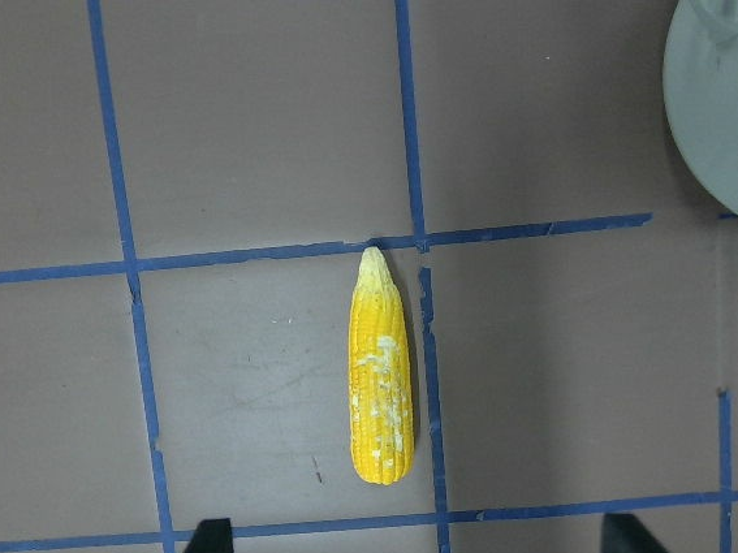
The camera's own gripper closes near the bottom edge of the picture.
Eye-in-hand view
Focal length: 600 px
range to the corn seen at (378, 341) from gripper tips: 286 mm
